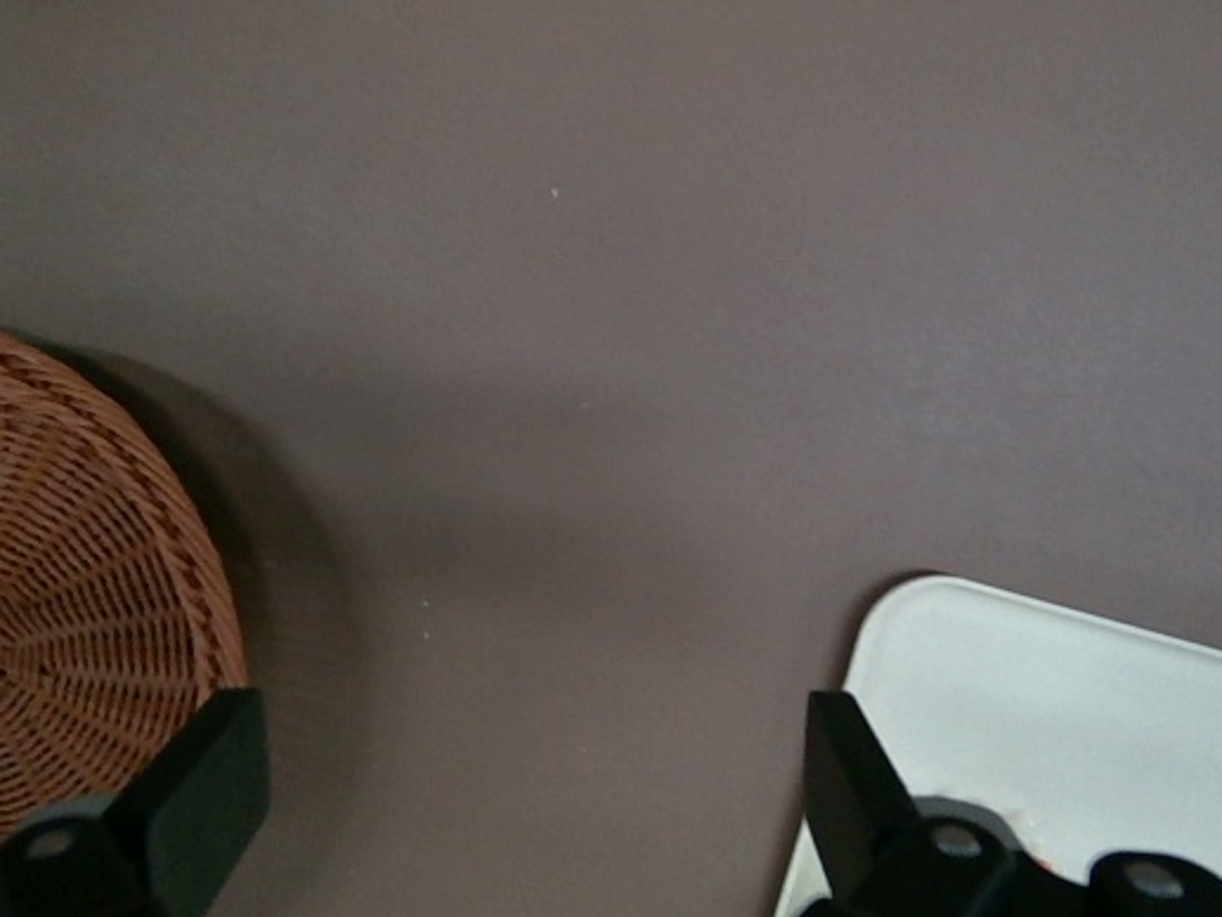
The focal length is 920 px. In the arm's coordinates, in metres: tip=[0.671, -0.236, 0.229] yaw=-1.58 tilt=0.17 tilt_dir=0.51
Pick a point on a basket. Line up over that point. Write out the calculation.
Basket: pixel (46, 622)
Where the gripper would land: (625, 522)
Offset right in the picture ≈ -0.248 m
Offset up in the picture ≈ -0.040 m
Picture right, in the arm's axes = (cos(yaw), sin(yaw)) = (cos(-1.58), sin(-1.58)) = (-0.009, -1.000)
Picture up, in the arm's axes = (-sin(yaw), cos(yaw)) = (1.000, -0.009)
Move = offset right × picture right + offset up × picture up = -0.248 × (-0.009, -1.000) + (-0.040) × (1.000, -0.009) = (-0.038, 0.248) m
New position = tip + move = (0.671, -0.236) + (-0.038, 0.248) = (0.633, 0.012) m
Length of the move = √((-0.038)² + 0.248²) = 0.251 m
Lined up to begin with (within 0.02 m)? 0.251 ≥ 0.02, so no
